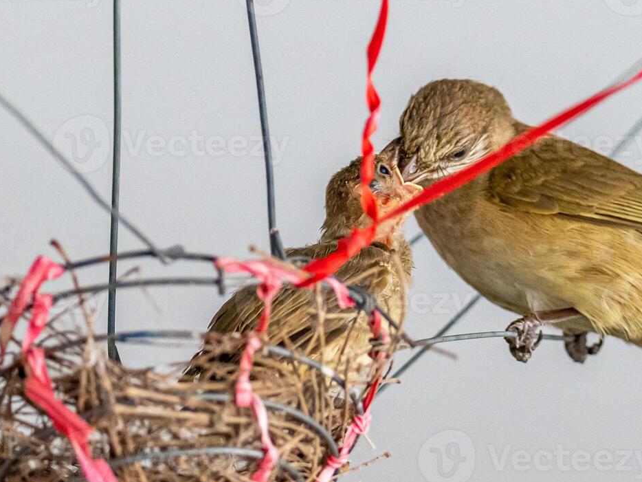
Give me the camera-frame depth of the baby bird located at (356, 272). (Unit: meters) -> 0.45
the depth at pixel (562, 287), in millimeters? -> 479
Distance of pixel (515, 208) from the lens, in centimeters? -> 49
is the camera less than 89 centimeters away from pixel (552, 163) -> yes
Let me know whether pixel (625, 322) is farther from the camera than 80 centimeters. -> no
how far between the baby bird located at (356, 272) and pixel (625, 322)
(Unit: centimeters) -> 9
